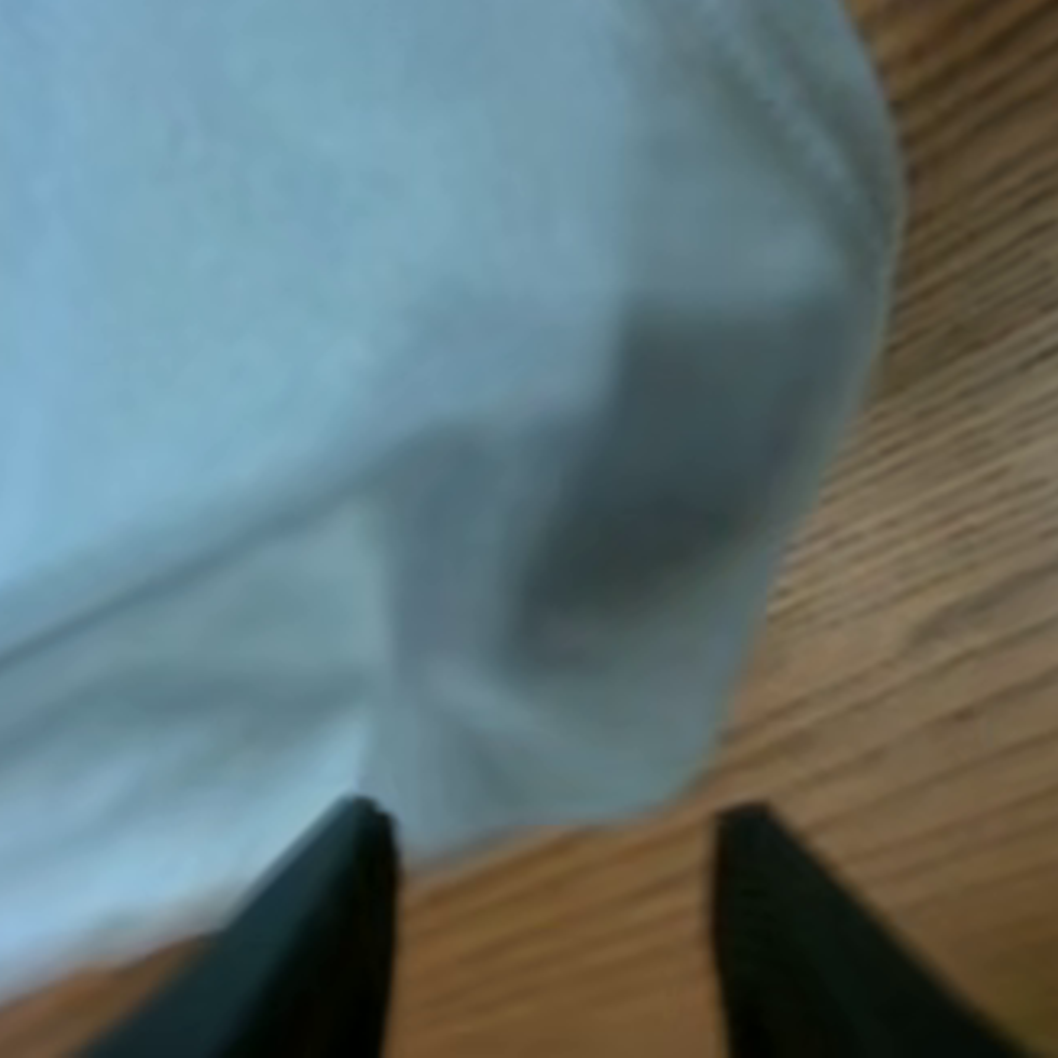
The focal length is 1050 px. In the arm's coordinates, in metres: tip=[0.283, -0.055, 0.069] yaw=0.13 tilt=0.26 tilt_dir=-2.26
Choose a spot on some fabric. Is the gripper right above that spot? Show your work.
Fabric: at (205, 276)
Going straight down, the gripper lands at: (651, 427)
Gap right in the picture ~ -0.071 m
Gap up in the picture ~ 0.015 m
Picture right, in the arm's axes = (cos(yaw), sin(yaw)) = (cos(0.13), sin(0.13)) = (0.992, 0.130)
Picture up, in the arm's axes = (-sin(yaw), cos(yaw)) = (-0.130, 0.992)
Move = gap right * picture right + gap up * picture up = -0.071 * (0.992, 0.130) + 0.015 * (-0.130, 0.992) = (-0.072, 0.006) m
Goal = tip + move = (0.283, -0.055) + (-0.072, 0.006) = (0.211, -0.049) m
Distance to move = sqrt((-0.072)**2 + 0.006**2) = 0.072 m
Lined up (within 0.02 m)? 0.072 >= 0.02, so no
